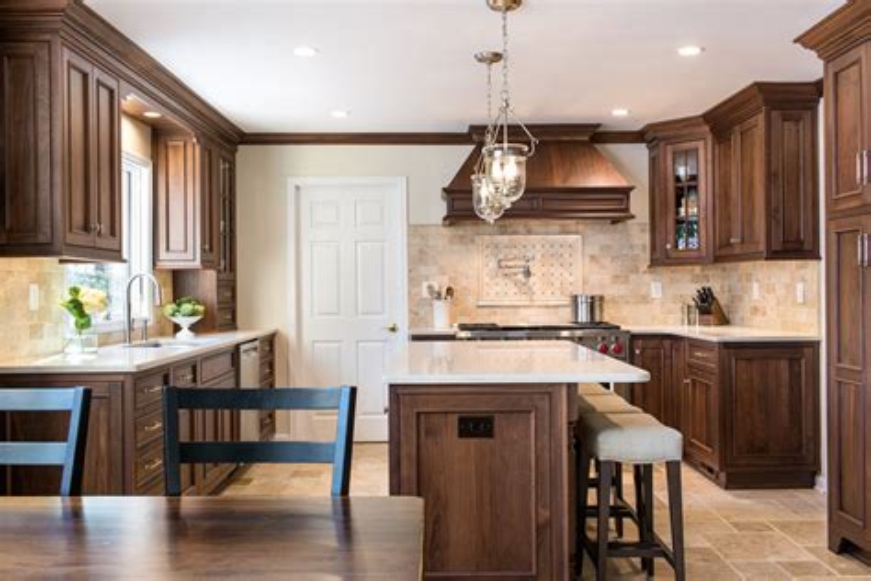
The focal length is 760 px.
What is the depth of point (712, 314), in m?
5.62
